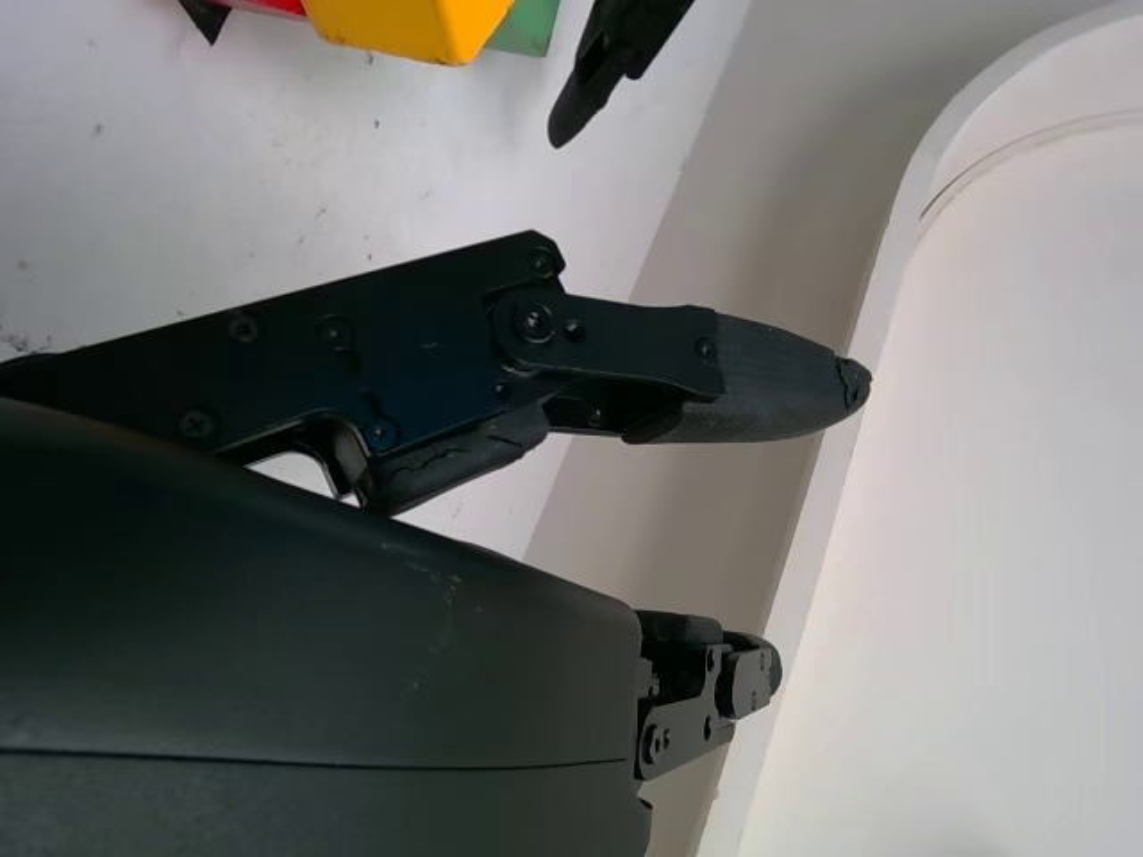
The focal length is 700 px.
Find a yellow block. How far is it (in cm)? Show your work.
Location: (402, 27)
Opposite edges: (317, 33), (493, 33)
Apparent size = 493 - 317 = 176 px
Physical size ≈ 4.8 cm
Distance from the camera = focal length × physical size / apparent size = 700 × 4.8 / 176 = 19.1 cm
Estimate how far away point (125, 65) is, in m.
0.187
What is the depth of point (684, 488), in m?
0.642
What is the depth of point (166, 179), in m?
0.210
